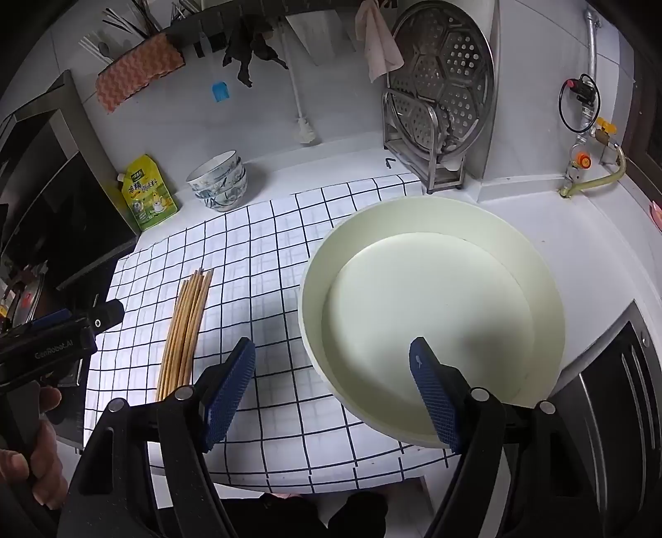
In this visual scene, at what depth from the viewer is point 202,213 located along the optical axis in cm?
50.7

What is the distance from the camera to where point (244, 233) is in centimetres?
42.9

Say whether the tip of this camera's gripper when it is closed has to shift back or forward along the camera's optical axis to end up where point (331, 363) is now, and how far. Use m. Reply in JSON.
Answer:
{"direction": "forward", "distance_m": 0.126}

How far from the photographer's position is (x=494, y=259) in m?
0.30

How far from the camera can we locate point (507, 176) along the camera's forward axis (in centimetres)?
38.0

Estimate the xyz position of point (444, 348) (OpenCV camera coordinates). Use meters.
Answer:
(0.119, 0.071, 0.245)

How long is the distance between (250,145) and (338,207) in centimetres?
27.7

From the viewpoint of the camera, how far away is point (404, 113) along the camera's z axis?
1.357ft

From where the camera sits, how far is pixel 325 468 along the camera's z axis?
208mm

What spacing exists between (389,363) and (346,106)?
0.53 m

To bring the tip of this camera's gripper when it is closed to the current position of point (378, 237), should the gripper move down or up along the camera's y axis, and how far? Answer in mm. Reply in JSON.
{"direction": "up", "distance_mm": 96}

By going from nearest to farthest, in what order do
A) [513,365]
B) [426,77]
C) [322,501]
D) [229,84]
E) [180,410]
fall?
[180,410] < [322,501] < [513,365] < [426,77] < [229,84]

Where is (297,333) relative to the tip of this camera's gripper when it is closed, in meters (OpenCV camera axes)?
(-0.044, 0.026, 0.177)

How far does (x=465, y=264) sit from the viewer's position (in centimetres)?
30.1

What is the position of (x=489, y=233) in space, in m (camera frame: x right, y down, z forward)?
(0.210, -0.065, 0.289)

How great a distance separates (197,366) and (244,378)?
9.91 inches

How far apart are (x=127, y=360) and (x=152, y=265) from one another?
7.93 inches

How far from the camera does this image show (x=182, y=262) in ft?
1.37

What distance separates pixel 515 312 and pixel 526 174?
345 mm

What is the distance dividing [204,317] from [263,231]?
177 mm

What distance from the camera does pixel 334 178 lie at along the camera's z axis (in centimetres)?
50.2

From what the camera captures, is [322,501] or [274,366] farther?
[274,366]

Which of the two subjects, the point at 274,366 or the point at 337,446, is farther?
the point at 274,366

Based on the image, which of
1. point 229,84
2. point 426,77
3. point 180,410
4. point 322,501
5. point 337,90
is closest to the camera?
point 180,410

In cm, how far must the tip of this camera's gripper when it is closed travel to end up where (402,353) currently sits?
14.6

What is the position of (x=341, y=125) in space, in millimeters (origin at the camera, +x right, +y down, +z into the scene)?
(22, -362, 507)
